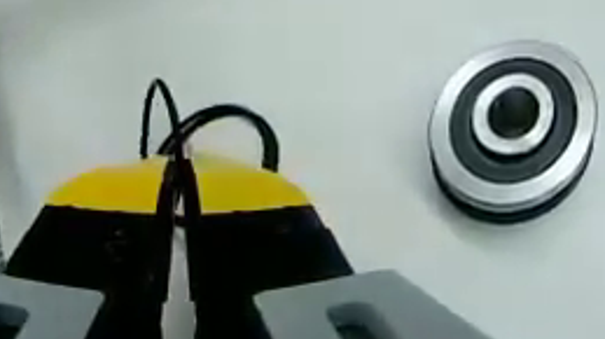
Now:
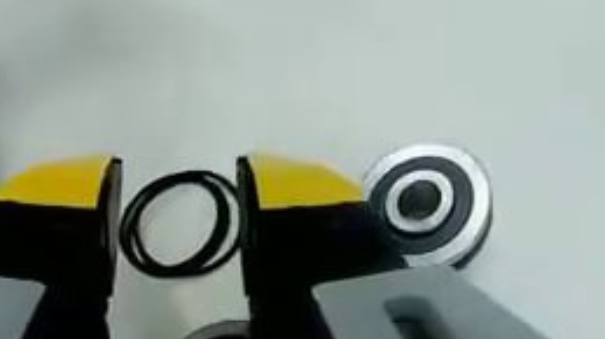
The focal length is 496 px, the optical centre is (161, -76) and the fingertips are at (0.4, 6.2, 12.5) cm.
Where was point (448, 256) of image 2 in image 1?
[552, 184]
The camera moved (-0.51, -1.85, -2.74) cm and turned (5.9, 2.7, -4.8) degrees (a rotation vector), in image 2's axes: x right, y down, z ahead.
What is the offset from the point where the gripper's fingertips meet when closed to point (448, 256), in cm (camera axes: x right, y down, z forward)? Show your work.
Match in image 1: (552, 184)
Lens distortion: too large to triangulate
Estimated depth ≈ 9.5 cm
Right of the camera ≈ 7.8 cm
Down from the camera ≈ 9.0 cm
From the fingertips = (right, down, depth) - fingertips = (7.8, 9.0, 9.5) - (0.4, 6.2, 12.5) = (7.4, 2.8, -3.0) cm
Between the fingers? no
